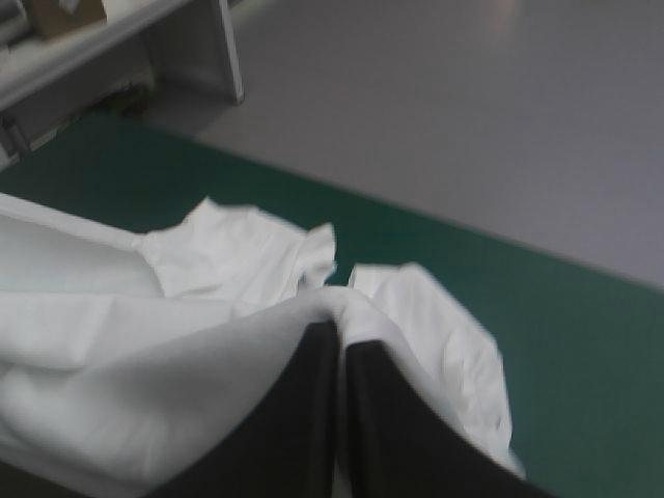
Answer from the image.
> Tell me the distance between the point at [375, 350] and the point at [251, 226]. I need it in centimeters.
55.4 cm
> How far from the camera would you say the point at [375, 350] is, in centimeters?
10.2 cm
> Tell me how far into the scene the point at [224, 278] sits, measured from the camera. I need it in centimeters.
58.5 cm
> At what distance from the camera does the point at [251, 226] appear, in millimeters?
644 mm
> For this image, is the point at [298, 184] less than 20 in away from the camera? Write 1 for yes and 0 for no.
0
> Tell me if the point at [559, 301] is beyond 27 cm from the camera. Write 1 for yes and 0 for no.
1
